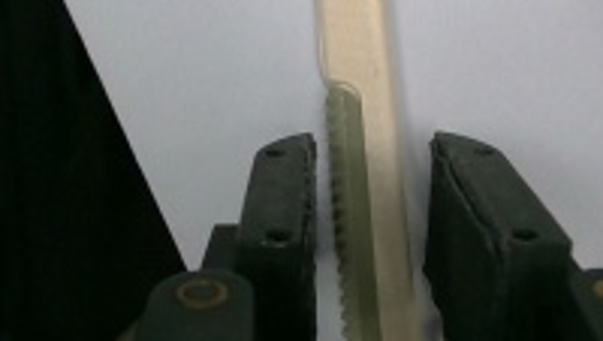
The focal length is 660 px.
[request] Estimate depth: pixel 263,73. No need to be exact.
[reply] approx. 4 inches
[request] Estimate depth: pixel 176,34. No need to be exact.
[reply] approx. 4 inches
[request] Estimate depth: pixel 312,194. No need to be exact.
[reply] approx. 3 inches
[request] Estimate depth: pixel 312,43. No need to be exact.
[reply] approx. 4 inches
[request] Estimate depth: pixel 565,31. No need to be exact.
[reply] approx. 4 inches
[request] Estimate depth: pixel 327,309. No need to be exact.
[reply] approx. 4 inches
